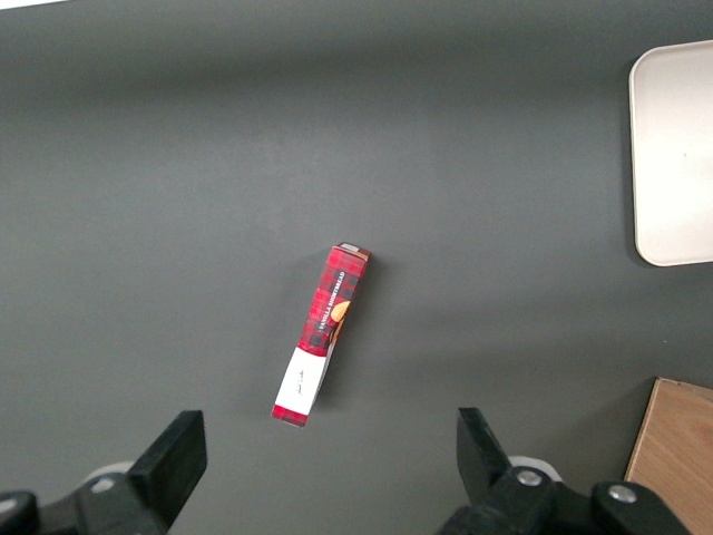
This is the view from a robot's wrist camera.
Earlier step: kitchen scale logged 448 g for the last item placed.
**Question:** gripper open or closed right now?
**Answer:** The gripper is open.

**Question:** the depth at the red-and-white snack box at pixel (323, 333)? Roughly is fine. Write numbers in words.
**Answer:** Nineteen inches.

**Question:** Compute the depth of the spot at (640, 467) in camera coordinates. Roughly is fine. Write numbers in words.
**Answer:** Twenty-two inches.

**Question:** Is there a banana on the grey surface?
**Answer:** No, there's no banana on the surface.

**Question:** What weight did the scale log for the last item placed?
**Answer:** The scale logged 448 g.

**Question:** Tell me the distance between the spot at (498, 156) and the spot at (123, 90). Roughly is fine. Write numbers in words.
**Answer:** Nineteen inches.

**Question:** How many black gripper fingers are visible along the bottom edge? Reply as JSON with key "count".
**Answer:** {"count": 2}

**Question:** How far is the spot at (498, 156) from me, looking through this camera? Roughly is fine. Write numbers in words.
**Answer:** Twenty-one inches.

